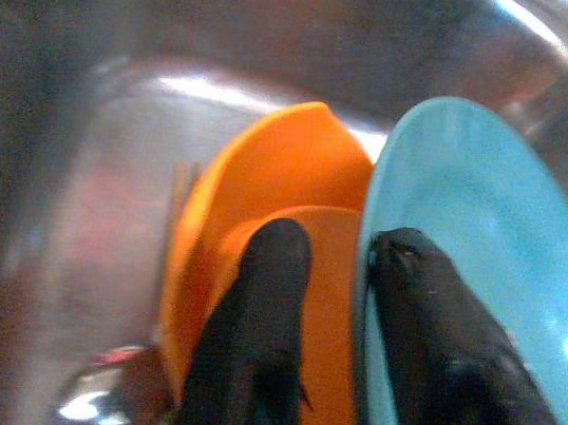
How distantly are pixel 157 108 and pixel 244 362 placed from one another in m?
0.24

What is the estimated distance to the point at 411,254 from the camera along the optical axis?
83 millimetres

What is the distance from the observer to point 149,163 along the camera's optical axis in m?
0.26

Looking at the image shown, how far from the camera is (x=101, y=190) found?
240 mm

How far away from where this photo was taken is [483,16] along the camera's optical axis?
27.3 centimetres

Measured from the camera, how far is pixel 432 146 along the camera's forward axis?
0.501ft

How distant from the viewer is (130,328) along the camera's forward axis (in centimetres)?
20.7

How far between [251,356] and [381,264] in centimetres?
3.7

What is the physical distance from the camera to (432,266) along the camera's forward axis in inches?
3.07

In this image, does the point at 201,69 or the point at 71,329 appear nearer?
the point at 71,329

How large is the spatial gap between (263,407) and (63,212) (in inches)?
7.91

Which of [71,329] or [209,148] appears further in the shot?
[209,148]

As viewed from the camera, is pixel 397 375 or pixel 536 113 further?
pixel 536 113

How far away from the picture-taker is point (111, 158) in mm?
252

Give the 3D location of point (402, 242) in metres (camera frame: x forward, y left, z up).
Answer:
(0.086, -0.024, -0.006)

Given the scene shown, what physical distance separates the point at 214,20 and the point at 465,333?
25.4cm

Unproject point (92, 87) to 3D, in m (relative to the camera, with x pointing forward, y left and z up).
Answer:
(0.265, 0.117, 0.077)
